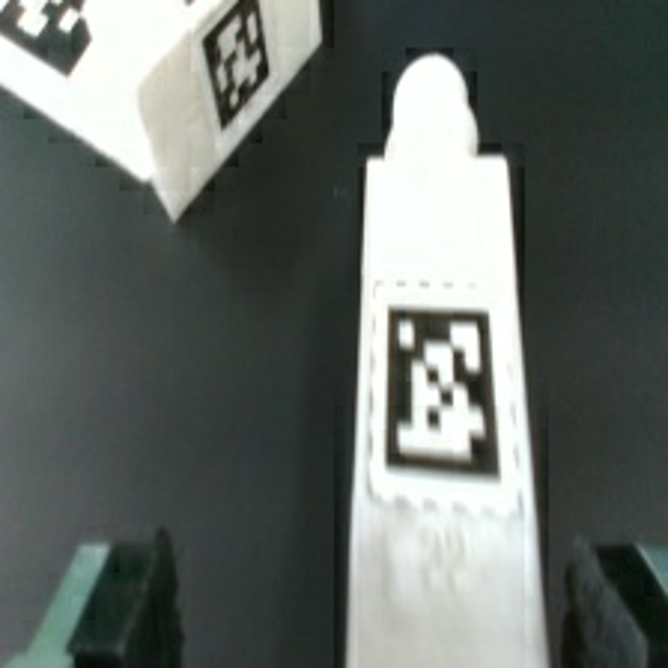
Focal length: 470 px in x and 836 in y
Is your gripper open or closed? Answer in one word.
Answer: Open
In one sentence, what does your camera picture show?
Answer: It shows a white, knob-ended piece with a printed marker on a dark surface, with part of another marked white object at the top left and gripper fingers at the lower corners.
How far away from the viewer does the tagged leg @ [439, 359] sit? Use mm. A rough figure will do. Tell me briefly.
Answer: I'd estimate 89 mm.
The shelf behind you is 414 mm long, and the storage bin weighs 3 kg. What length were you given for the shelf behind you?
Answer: 414 mm
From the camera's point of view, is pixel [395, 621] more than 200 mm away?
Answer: No
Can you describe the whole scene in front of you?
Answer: A long white piece with a rounded knob at its far end and a black-and-white square marker lies on a dark surface, between your gripper fingers at the bottom edge of the view. At the top left is part of another white, angular object that also carries black-and-white markers.
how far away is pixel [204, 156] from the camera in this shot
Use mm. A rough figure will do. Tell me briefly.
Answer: 147 mm.
